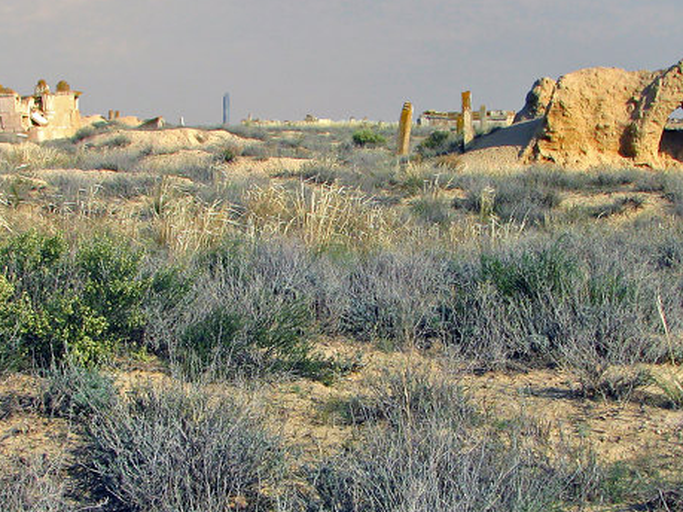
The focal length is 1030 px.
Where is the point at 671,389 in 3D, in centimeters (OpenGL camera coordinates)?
(167, -68, -517)

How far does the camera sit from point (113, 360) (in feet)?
18.6

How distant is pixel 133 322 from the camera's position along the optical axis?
5822mm

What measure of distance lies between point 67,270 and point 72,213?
15.0ft

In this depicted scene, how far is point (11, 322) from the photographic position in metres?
5.44

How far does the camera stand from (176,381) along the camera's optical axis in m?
4.70

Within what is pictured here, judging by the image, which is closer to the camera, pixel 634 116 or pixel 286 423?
pixel 286 423

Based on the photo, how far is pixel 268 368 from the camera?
5.57 m

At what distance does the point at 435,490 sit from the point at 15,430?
7.22 ft

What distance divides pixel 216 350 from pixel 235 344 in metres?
0.30

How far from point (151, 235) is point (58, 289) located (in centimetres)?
298

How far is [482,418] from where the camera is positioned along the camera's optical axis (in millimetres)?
4685

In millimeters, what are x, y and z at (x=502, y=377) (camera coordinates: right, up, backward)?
(895, -679, -5715)

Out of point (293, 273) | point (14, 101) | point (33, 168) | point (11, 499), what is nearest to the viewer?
point (11, 499)

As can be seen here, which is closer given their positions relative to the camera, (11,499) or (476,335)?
(11,499)

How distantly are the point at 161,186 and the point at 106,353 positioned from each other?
25.8 feet

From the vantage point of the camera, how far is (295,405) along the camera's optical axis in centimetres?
513

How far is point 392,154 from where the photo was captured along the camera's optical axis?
23868mm

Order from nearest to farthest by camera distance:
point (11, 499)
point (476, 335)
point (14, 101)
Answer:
point (11, 499)
point (476, 335)
point (14, 101)

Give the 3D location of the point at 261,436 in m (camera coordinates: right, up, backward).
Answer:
(-0.32, -0.73, -4.11)

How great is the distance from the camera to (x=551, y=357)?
19.2ft

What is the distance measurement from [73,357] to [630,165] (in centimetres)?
1312

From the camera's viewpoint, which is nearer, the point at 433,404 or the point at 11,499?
the point at 11,499
